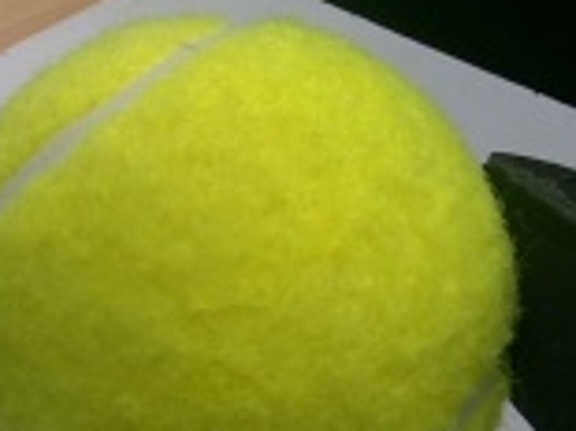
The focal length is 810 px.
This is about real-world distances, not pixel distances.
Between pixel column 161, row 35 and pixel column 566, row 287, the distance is 5 centimetres.
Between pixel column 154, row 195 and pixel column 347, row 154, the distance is 2 centimetres.
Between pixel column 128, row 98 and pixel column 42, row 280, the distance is 2 centimetres.
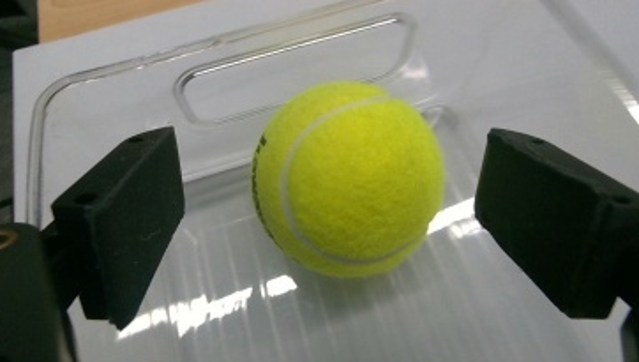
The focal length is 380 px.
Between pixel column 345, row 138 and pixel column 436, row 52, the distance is 7 centimetres.
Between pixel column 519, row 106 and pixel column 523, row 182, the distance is 12 centimetres.
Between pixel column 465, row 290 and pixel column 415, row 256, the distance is 2 centimetres.
